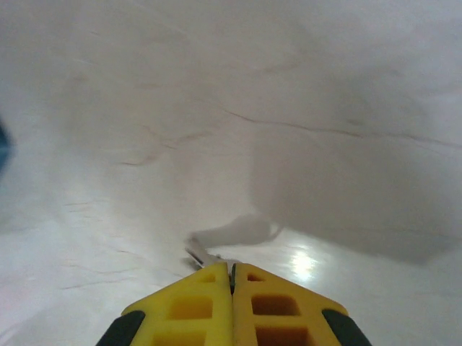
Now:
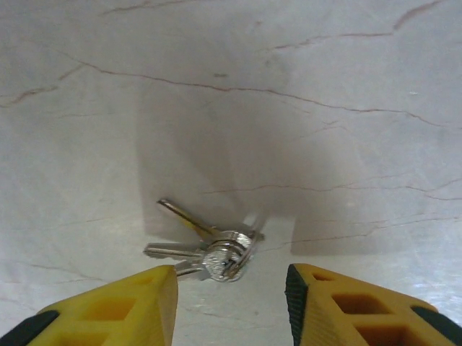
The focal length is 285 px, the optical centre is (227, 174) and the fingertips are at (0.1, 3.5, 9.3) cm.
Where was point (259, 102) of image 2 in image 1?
[394, 146]
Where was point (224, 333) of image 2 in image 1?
out of view
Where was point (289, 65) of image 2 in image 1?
[428, 111]
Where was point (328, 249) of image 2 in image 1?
out of view
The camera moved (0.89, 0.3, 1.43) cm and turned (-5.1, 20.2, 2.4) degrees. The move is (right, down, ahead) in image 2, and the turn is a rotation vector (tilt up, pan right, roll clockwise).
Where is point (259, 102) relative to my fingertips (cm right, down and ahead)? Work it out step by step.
Same point in image 1: (394, 146)
Lens distortion: small, but the shift is too small to rely on once the turn is undone
Depth by eye: about 8.6 cm
Right of the camera = (x - centre x) * depth / focal length = (259 - 227) * 8.6 / 285 = 1.0 cm
Down from the camera = (y - centre y) * depth / focal length = (102 - 174) * 8.6 / 285 = -2.2 cm
Offset = (right, down, depth) - fingertips = (1.0, -2.2, 8.6) - (0.1, 3.5, 9.3) = (0.9, -5.7, -0.7) cm
Between the fingers? no
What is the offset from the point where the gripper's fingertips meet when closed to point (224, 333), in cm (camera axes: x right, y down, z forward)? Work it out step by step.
Same point in image 1: out of view, so can't triangulate
Depth by eye: about 12.0 cm
Right of the camera = (x - centre x) * depth / focal length = (224 - 227) * 12.0 / 285 = -0.1 cm
Down from the camera = (y - centre y) * depth / focal length = (333 - 174) * 12.0 / 285 = 6.7 cm
Offset = (right, down, depth) - fingertips = (-0.1, 6.7, 12.0) - (0.1, 3.5, 9.3) = (-0.2, 3.2, 2.7) cm
Between the fingers? no
